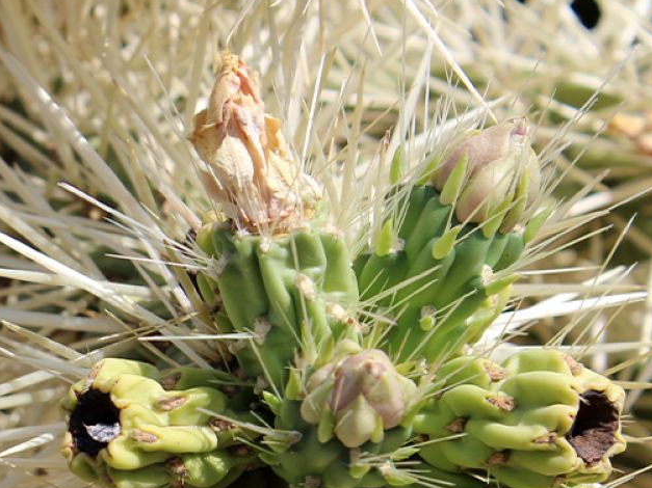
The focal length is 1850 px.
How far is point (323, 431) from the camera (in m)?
0.216
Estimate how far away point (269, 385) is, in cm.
22.9
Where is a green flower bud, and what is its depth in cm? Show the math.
Pixel: (356, 396)
Endpoints: (302, 415), (407, 379)
Apparent size = sqrt((407 - 302)^2 + (415 - 379)^2) = 111 px
Actual size: about 1.3 cm
Distance from the camera = focal length * actual size / apparent size = 1850 * 1.3 / 111 = 21.7 cm
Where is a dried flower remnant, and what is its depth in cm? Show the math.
Pixel: (249, 156)
Endpoints: (223, 56), (278, 227)
Apparent size = sqrt((278 - 223)^2 + (227 - 56)^2) = 180 px
Actual size: about 2.2 cm
Distance from the camera = focal length * actual size / apparent size = 1850 * 2.2 / 180 = 22.6 cm
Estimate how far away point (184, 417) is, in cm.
21.9
